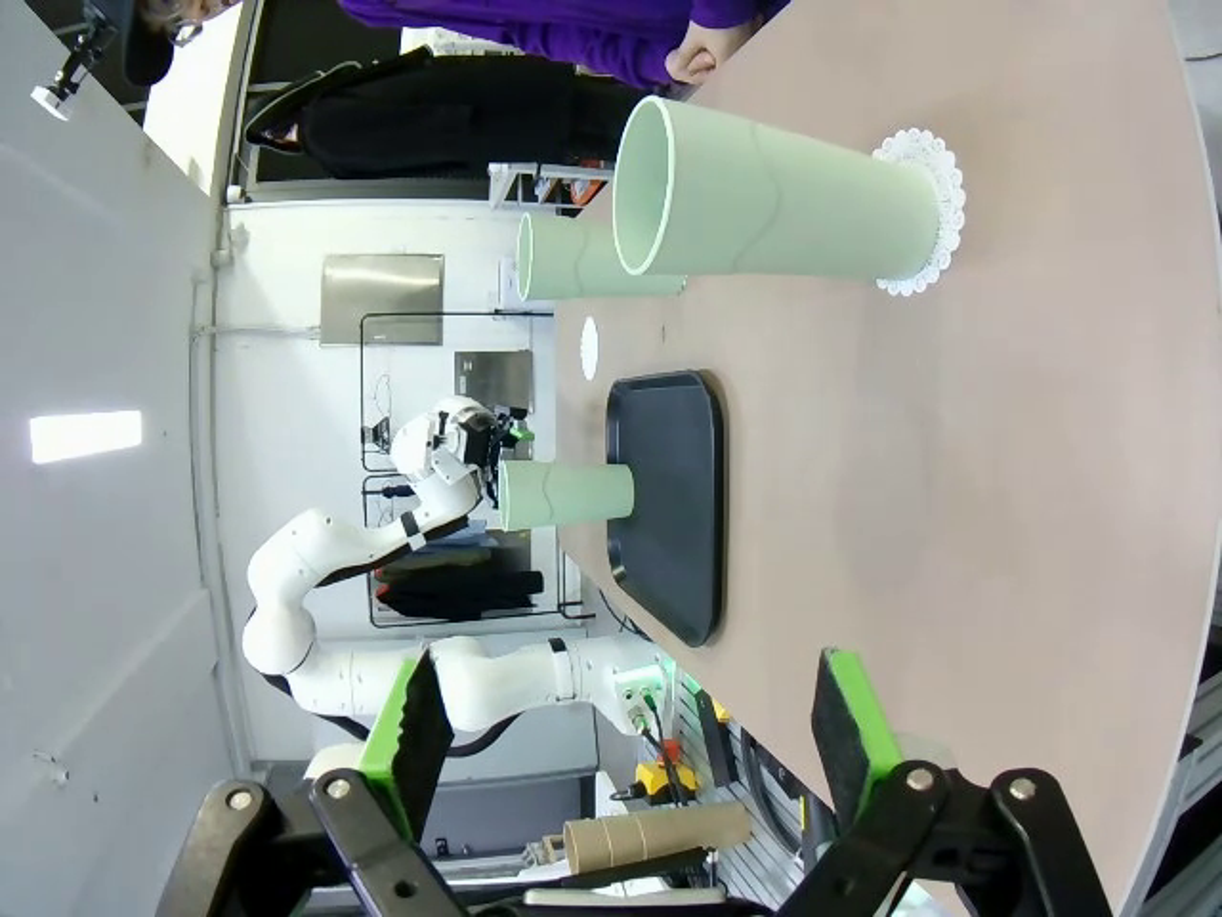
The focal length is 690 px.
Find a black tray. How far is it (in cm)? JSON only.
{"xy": [663, 419], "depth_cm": 73.0}
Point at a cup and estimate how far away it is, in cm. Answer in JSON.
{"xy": [718, 191], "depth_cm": 27.8}
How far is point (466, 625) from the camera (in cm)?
438.7
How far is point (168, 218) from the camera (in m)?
3.081
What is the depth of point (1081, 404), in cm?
24.9
